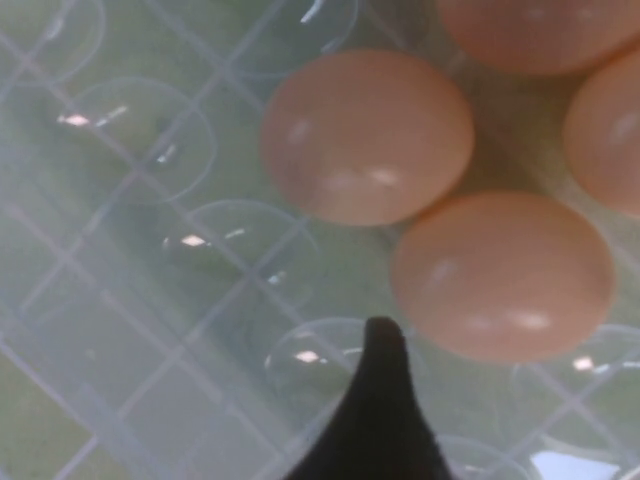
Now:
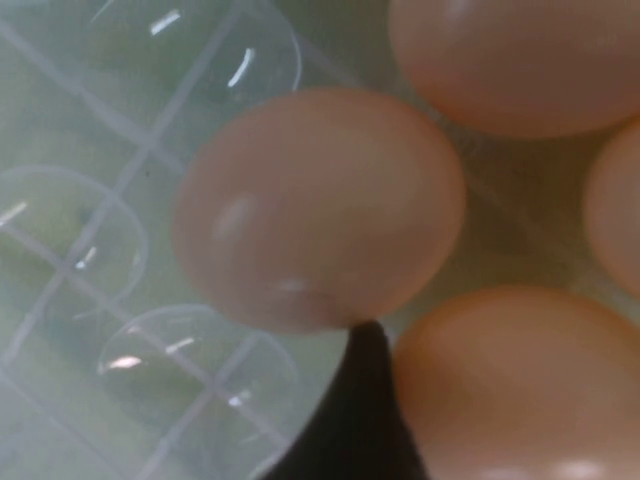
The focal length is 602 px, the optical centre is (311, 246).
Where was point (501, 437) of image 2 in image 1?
[484, 287]
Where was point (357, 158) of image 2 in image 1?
[401, 74]
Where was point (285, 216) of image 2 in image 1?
[344, 112]
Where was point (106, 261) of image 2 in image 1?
[175, 162]
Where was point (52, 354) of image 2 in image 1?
[119, 238]
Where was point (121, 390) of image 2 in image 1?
[173, 272]
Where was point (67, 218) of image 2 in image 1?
[148, 124]
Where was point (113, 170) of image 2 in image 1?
[191, 87]
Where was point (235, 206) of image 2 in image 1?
[306, 102]
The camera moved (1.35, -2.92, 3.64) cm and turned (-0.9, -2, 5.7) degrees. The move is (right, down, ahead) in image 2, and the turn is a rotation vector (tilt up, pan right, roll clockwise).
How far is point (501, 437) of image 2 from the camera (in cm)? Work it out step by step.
Same point in image 1: (484, 287)
Lens distortion: small
Without the rotation = (484, 287) rotated by (0.9, 2, -5.7) degrees = (510, 259)
Disparity in y = 259 - 437 = -178 px
Pixels from centre = 259 - 246 = 13 px
Depth = (focal length × move down - pixels from centre × move ahead) / disparity = (602 × (-2.92) - 13 × 3.64) / (-178) = (-1757.84 - 47.32) / (-178) = -1805.16 / (-178) = 10.1 cm
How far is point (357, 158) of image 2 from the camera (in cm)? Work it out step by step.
Same point in image 1: (401, 74)
Lens distortion: small
Without the rotation = (401, 74) rotated by (0.9, 2, -5.7) degrees = (405, 54)
Disparity in y = 54 - 158 = -104 px
Pixels from centre = 54 - 246 = -192 px
Depth = (focal length × move down - pixels from centre × move ahead) / disparity = (602 × (-2.92) - (-192) × 3.64) / (-104) = (-1757.84 - (-698.88)) / (-104) = -1058.96 / (-104) = 10.2 cm
